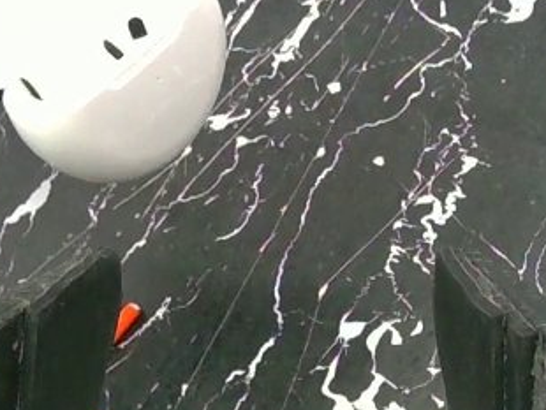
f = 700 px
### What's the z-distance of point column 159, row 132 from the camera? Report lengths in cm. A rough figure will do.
14 centimetres or so.

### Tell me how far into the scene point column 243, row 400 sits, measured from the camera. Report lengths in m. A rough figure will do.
Point column 243, row 400 sits about 0.25 metres away.

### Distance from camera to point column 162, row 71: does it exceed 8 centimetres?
Yes.

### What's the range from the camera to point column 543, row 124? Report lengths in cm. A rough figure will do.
Roughly 27 centimetres from the viewpoint.

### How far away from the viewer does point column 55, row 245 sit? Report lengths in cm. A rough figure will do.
32 centimetres or so.

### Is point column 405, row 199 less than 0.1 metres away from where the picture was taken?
No.

